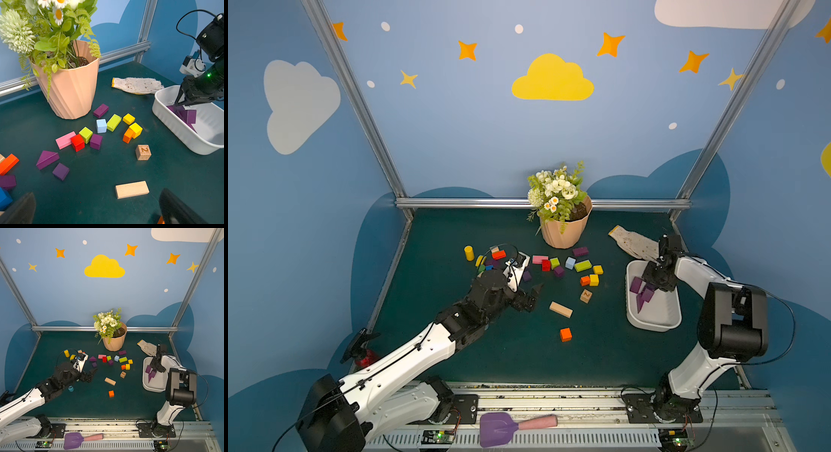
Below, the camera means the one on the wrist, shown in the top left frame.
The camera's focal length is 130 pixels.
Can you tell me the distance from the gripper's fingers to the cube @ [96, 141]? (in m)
0.252 m
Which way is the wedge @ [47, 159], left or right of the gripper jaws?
left
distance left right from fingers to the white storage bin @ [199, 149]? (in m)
0.285 m right
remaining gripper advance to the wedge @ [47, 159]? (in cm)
17.9 cm
